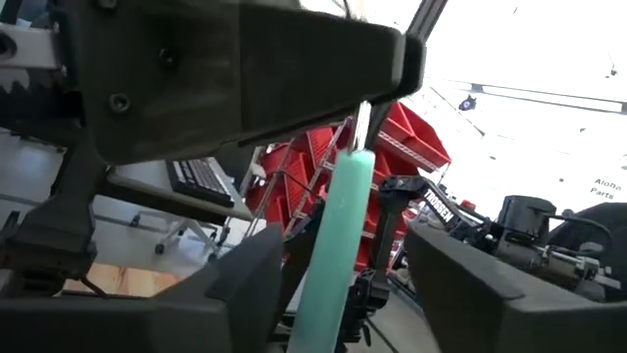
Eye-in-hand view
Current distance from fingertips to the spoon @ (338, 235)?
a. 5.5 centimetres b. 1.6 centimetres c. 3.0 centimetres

c

